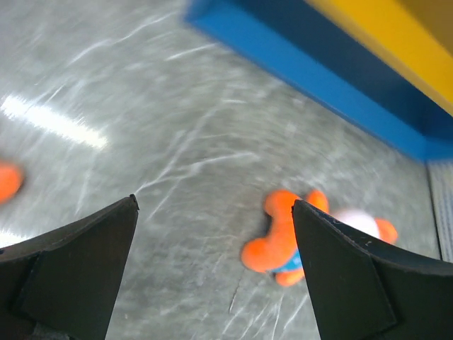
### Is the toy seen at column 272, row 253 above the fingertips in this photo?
no

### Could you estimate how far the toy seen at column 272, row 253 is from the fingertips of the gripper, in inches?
7.6 in

